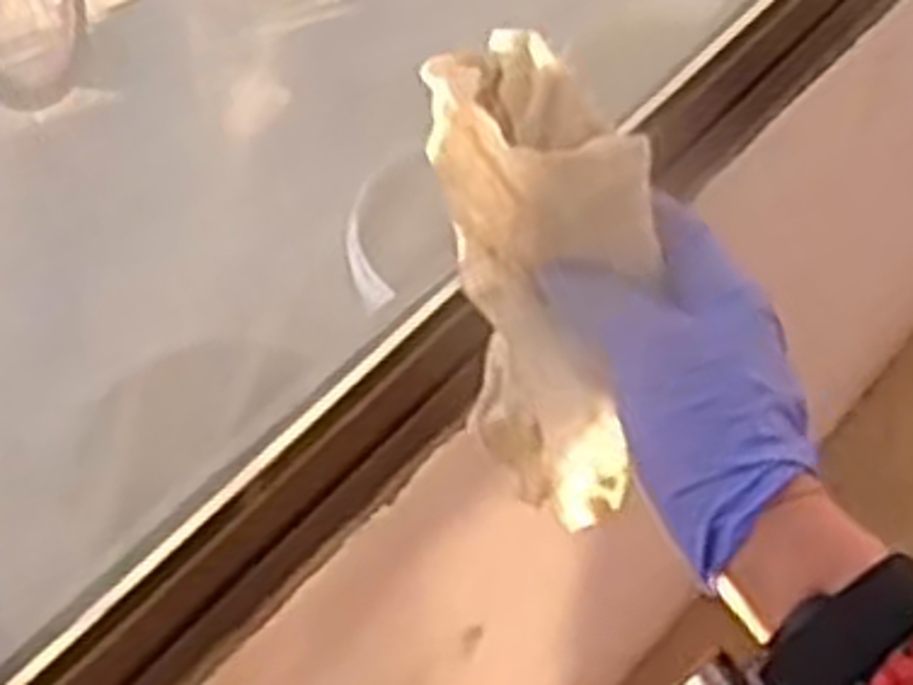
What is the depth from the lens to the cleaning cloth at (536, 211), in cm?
58.6
